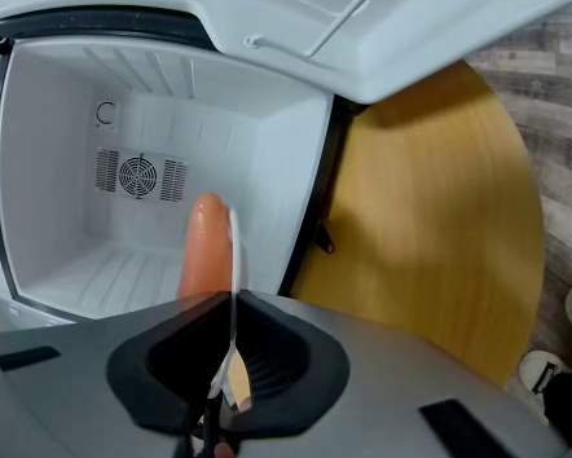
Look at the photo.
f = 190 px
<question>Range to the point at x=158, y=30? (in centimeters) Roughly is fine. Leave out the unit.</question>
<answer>9</answer>
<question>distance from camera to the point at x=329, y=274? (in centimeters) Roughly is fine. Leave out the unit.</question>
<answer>27</answer>
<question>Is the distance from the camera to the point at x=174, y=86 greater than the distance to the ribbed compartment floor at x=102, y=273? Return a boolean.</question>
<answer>False</answer>
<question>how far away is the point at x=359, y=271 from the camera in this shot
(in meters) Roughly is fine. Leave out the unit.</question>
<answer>0.23</answer>
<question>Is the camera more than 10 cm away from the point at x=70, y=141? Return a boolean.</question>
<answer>True</answer>
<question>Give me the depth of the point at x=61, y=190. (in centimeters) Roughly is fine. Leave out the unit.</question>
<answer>20</answer>
